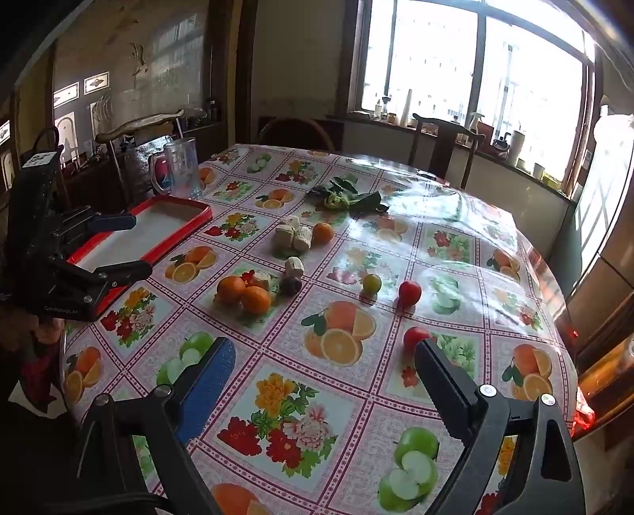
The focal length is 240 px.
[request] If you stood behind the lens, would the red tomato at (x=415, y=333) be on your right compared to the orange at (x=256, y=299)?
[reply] Yes
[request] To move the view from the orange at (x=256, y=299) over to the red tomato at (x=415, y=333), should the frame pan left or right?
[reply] Right
